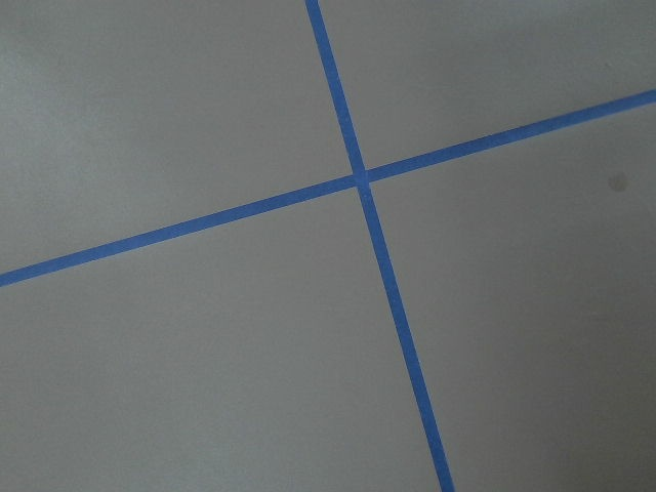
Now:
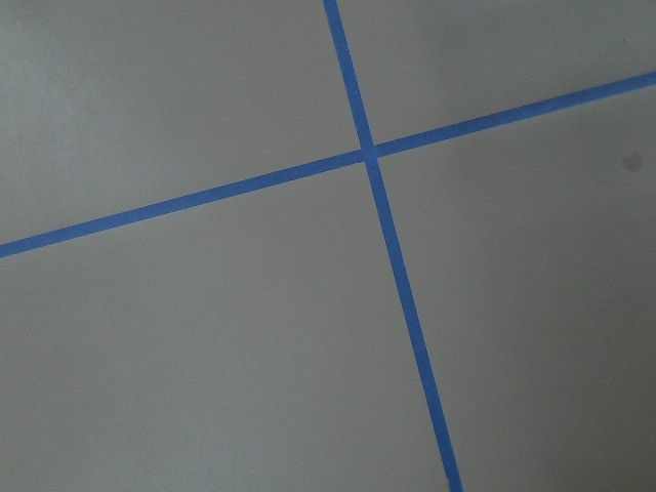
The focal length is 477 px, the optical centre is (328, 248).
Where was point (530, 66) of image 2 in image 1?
[515, 91]
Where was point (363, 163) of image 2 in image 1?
[355, 188]
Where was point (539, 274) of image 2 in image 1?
[529, 292]
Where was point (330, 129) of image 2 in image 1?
[323, 155]
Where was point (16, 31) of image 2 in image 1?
[18, 65]
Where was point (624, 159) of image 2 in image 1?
[609, 179]
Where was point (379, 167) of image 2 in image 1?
[371, 191]
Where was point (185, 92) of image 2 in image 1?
[181, 122]
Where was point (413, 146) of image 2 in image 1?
[404, 170]
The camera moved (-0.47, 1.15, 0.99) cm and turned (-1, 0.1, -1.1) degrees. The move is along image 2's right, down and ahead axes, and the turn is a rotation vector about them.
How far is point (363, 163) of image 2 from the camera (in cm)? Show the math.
In image 1: (355, 188)
Lens distortion: small
With the camera's turn undone = (355, 188) rotated by (1, -0.1, 1.1) degrees = (355, 180)
Shift in y = 180 - 163 = 17 px
Pixels from centre = 180 - 248 = -68 px
Depth = (focal length * move down - pixels from centre * move ahead) / shift = (477 * 1.15 - (-68) * 0.99) / 17 = (548.55 - (-67.32)) / 17 = 615.87 / 17 = 36.2 cm
